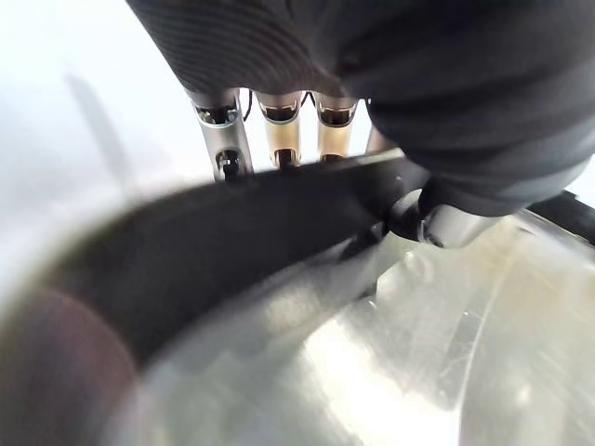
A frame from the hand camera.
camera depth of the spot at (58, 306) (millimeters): 75
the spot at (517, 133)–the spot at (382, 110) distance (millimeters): 27
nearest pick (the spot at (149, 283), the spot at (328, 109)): spot at (149, 283)
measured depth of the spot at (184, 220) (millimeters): 84
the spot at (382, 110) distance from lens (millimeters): 66
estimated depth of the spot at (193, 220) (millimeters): 86
